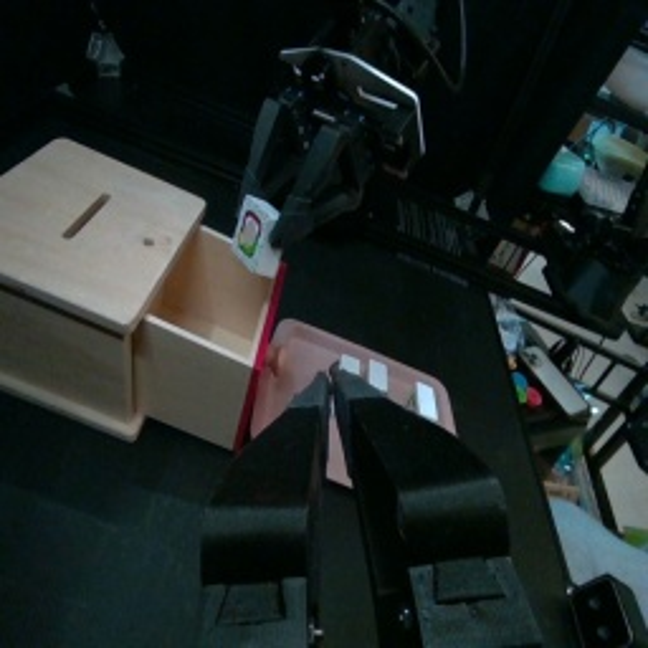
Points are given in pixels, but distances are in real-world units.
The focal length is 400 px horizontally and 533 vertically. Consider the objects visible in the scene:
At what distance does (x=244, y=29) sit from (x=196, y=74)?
0.13 metres

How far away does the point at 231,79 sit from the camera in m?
0.81

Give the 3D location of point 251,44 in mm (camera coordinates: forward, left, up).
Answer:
(779, 145, 420)

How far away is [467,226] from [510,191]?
11.0 cm

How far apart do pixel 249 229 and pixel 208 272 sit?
173 millimetres

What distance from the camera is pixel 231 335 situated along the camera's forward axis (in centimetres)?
46.2

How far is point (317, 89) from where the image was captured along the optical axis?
312mm

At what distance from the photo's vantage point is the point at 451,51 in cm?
71.6

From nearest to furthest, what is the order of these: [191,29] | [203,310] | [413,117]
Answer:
[413,117]
[203,310]
[191,29]

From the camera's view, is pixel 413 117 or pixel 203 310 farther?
pixel 203 310

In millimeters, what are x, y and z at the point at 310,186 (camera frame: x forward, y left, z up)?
(281, 11, 75)

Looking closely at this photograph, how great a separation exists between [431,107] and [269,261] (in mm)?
640

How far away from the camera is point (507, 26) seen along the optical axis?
2.407ft

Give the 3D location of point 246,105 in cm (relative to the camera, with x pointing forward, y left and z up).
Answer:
(82.7, 16.4, 34.9)

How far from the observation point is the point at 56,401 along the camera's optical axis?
36.7cm

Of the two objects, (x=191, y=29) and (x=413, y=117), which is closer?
(x=413, y=117)

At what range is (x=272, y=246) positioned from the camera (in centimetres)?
29.3

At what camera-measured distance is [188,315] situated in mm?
467

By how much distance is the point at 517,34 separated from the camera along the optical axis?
73.9 centimetres

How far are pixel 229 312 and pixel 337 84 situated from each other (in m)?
0.23

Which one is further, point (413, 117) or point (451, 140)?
point (451, 140)

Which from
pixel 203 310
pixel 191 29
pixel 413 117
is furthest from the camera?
pixel 191 29
